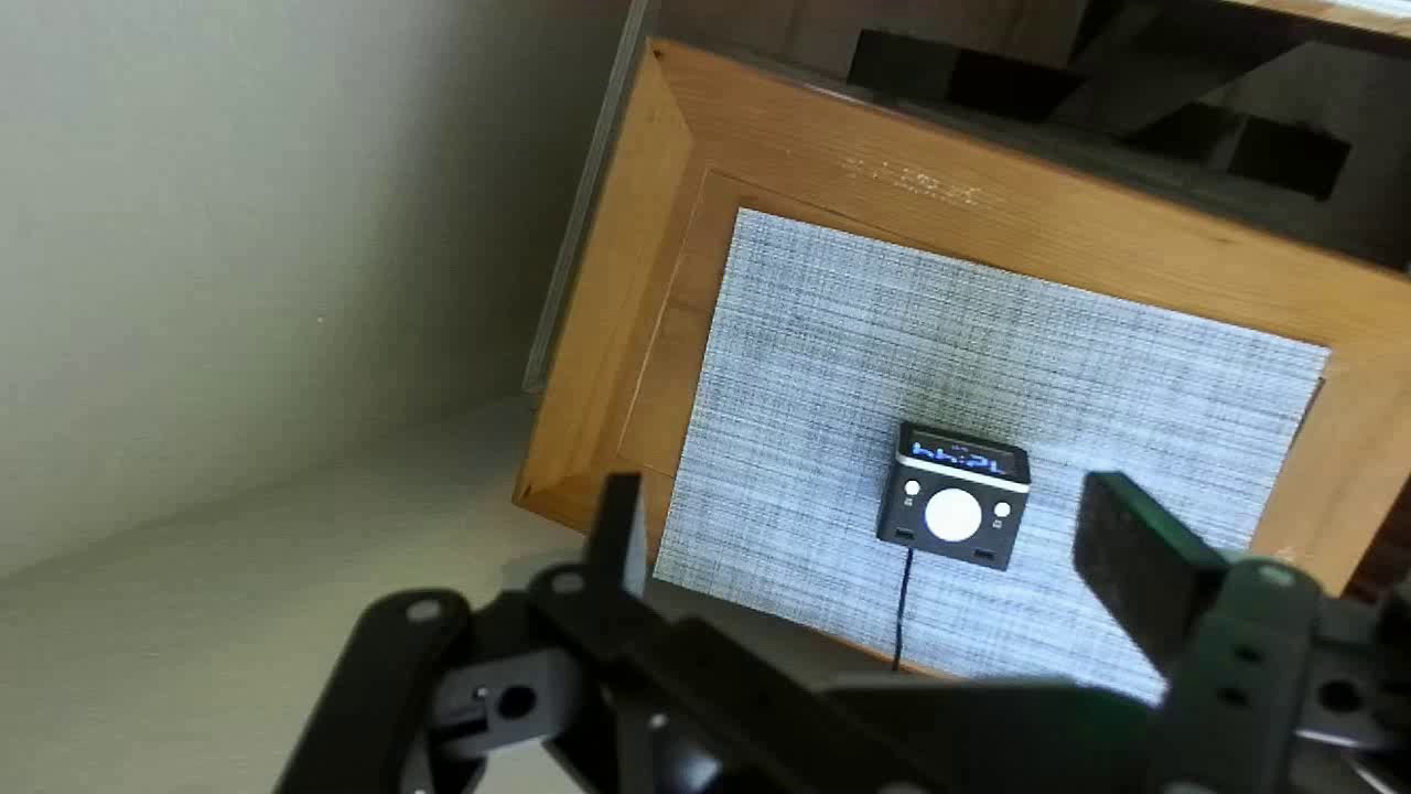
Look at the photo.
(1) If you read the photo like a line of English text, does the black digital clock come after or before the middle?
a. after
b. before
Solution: a
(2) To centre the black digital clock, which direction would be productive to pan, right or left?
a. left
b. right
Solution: b
